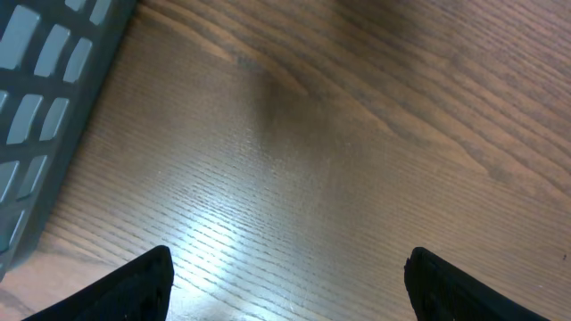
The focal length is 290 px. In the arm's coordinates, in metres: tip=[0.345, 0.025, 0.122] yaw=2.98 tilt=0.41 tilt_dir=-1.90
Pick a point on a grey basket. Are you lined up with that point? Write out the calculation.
Grey basket: pixel (60, 34)
Going straight down, the gripper lands at: (274, 194)
Gap right in the picture ≈ -0.108 m
Gap up in the picture ≈ 0.091 m
Picture right, in the arm's axes = (cos(yaw), sin(yaw)) = (cos(2.98), sin(2.98)) = (-0.987, 0.161)
Picture up, in the arm's axes = (-sin(yaw), cos(yaw)) = (-0.161, -0.987)
Move = gap right * picture right + gap up * picture up = -0.108 * (-0.987, 0.161) + 0.091 * (-0.161, -0.987) = (0.092, -0.107) m
Target = tip + move = (0.345, 0.025) + (0.092, -0.107) = (0.437, -0.082) m
Length of the move = sqrt(0.092^2 + (-0.107)^2) = 0.141 m
Lined up (within 0.02 m)? 0.141 >= 0.02, so no
